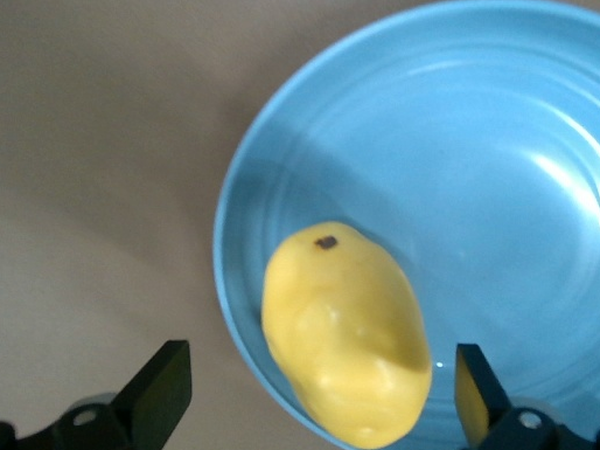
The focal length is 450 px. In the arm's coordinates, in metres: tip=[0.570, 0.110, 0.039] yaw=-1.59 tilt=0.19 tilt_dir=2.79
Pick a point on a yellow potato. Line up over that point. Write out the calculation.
Yellow potato: at (348, 333)
Where the gripper would land: (326, 353)
Gap right in the picture: about 0.010 m
Gap up in the picture: about 0.020 m
Picture right, in the arm's axes = (cos(yaw), sin(yaw)) = (cos(-1.59), sin(-1.59)) = (-0.019, -1.000)
Picture up, in the arm's axes = (-sin(yaw), cos(yaw)) = (1.000, -0.019)
Move = gap right * picture right + gap up * picture up = 0.010 * (-0.019, -1.000) + 0.020 * (1.000, -0.019) = (0.020, -0.010) m
New position = tip + move = (0.570, 0.110) + (0.020, -0.010) = (0.590, 0.100) m
Length of the move = sqrt(0.020^2 + (-0.010)^2) = 0.022 m
Already lined up (within 0.02 m)? 0.022 >= 0.02, so no
